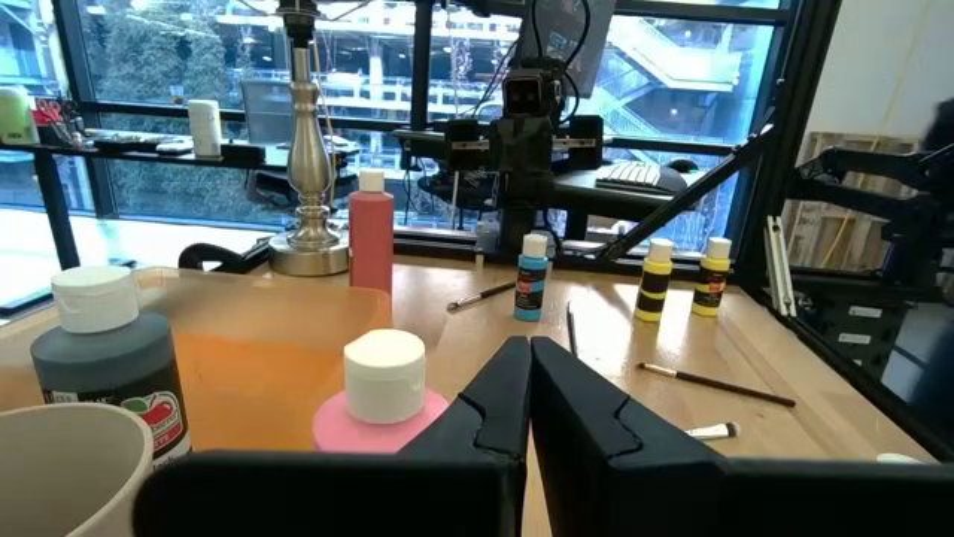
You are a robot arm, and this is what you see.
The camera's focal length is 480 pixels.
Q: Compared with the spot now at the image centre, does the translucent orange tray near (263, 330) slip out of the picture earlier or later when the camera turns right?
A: earlier
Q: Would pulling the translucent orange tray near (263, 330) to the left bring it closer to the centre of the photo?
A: no
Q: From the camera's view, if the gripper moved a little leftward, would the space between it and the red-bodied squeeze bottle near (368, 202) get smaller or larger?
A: smaller
